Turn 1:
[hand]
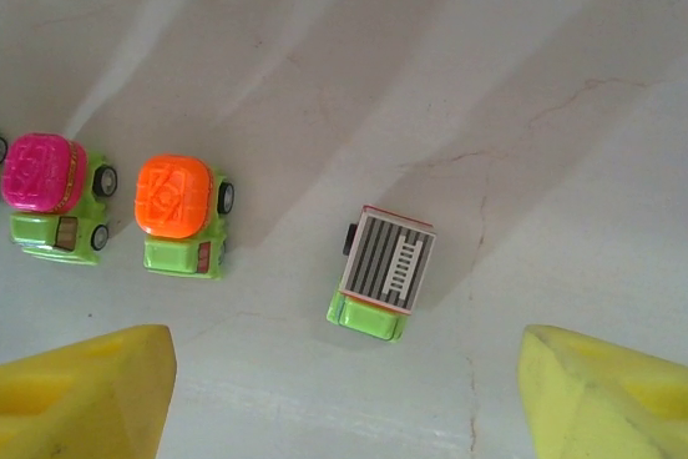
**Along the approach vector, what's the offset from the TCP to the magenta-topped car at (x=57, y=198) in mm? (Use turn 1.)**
~86 mm.

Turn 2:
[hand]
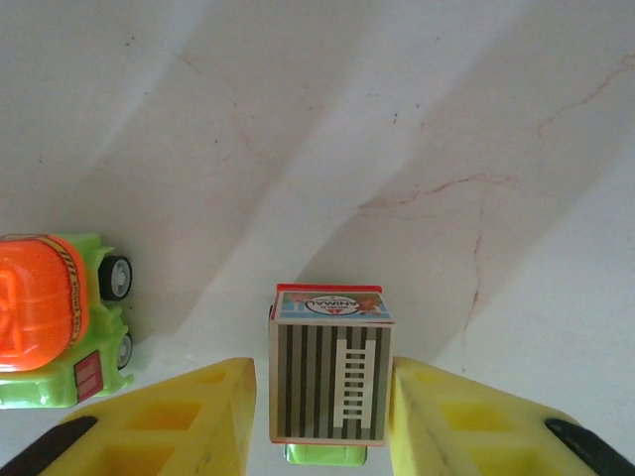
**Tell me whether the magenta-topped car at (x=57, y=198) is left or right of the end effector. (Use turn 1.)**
Left.

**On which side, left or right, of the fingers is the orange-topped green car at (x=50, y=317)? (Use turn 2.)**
Left.

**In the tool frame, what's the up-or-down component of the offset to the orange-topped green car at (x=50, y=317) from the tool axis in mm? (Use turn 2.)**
Up: 19 mm.

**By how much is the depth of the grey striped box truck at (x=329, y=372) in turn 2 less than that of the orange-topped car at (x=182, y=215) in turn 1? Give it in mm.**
90 mm.

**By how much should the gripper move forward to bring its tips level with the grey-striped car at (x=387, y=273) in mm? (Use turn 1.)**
~62 mm.

